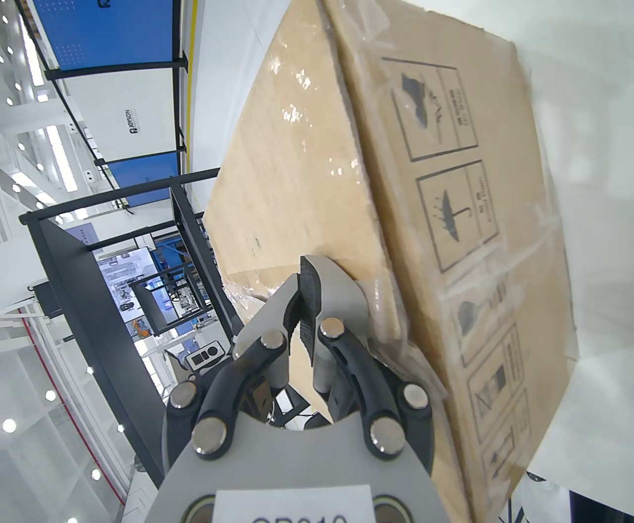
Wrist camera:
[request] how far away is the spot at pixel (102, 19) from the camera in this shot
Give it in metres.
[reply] Around 1.50 m.
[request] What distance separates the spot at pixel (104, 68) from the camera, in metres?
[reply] Estimated at 1.84 m.
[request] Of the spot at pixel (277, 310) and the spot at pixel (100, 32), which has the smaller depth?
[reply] The spot at pixel (277, 310) is closer.
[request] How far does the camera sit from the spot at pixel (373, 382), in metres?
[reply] Close to 0.06 m.
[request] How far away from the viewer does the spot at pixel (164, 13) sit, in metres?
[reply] 1.67 m.
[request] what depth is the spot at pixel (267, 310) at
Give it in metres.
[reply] Roughly 0.09 m.
